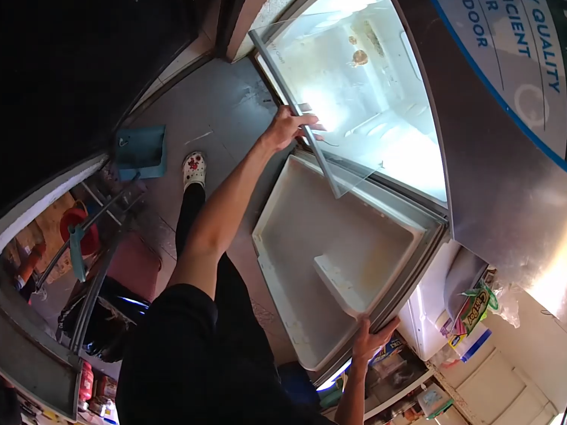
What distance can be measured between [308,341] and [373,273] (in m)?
0.292

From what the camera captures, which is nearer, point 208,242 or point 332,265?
point 208,242

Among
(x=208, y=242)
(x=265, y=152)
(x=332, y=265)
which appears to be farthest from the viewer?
(x=332, y=265)

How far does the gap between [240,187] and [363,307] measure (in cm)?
36.7

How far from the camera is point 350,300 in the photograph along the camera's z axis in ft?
1.621

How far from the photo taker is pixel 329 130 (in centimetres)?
95.6

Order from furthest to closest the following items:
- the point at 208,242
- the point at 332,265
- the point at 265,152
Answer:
the point at 332,265, the point at 265,152, the point at 208,242

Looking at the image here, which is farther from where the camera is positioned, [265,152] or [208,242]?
[265,152]

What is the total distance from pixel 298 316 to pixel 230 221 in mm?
469

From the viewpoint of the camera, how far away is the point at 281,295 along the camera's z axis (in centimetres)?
77.0

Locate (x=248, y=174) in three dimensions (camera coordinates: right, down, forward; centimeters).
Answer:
(-6.5, -7.1, 42.0)

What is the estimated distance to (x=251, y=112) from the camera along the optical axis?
3.188 ft

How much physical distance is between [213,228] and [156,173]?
0.709 m

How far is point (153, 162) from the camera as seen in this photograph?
0.870 m

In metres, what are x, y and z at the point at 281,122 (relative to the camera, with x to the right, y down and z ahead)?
(-0.004, -0.180, 0.436)

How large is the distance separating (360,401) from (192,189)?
99.6 cm

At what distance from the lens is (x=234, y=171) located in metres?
0.420

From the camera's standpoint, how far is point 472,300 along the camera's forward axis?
0.406 metres

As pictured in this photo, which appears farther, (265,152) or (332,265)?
(332,265)

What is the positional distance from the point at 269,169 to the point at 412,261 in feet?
2.967

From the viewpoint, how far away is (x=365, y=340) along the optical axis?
1.352ft

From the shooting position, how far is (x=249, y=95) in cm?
95.4

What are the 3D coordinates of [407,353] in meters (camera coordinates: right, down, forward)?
(0.989, 1.139, 1.405)
